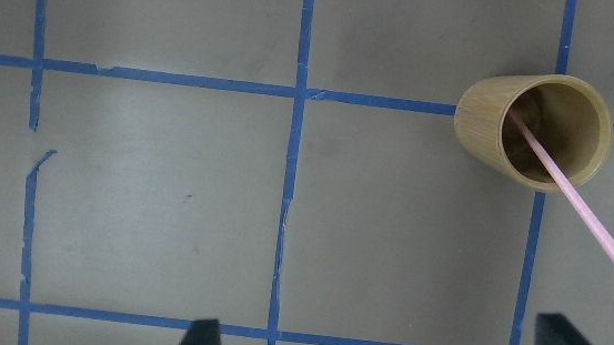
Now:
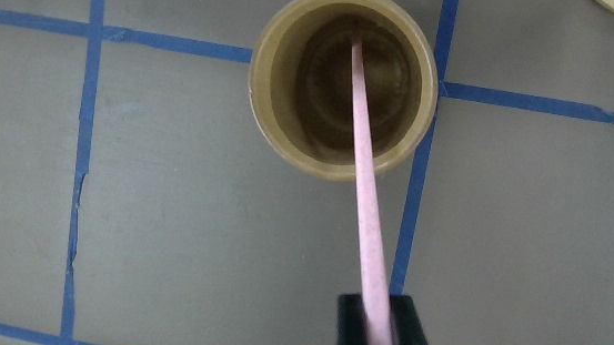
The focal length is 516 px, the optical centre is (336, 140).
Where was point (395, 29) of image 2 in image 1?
[575, 95]
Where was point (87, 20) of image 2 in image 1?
[294, 85]
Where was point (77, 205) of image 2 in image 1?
[284, 225]
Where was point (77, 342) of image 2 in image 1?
[281, 332]
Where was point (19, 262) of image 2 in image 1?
[234, 273]
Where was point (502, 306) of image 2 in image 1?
[603, 276]
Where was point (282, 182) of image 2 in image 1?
[443, 197]
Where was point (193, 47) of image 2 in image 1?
[376, 101]
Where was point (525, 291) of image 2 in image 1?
out of view
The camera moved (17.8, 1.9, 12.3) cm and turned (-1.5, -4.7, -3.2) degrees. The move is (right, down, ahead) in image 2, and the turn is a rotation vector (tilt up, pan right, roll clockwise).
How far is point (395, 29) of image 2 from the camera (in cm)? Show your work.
Same point in image 1: (575, 95)
Lens distortion: small
Corrected for the turn = (575, 95) rotated by (1.5, 4.7, 3.2) degrees = (632, 94)
Shift in x = 632 - 395 = 237 px
Pixels from centre = 632 - 336 = 296 px
Depth = (focal length * move right - pixels from centre * move ahead) / shift = (516 * 17.8 - 296 * 12.3) / 237 = (9184.8 - 3640.8) / 237 = 5544 / 237 = 23.4 cm
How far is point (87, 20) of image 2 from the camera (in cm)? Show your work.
Same point in image 1: (294, 85)
Lens distortion: small
Corrected for the turn = (294, 85) rotated by (1.5, 4.7, 3.2) degrees = (340, 70)
Shift in x = 340 - 87 = 253 px
Pixels from centre = 340 - 336 = 4 px
Depth = (focal length * move right - pixels from centre * move ahead) / shift = (516 * 17.8 - 4 * 12.3) / 253 = (9184.8 - 49.2) / 253 = 9135.6 / 253 = 36.1 cm
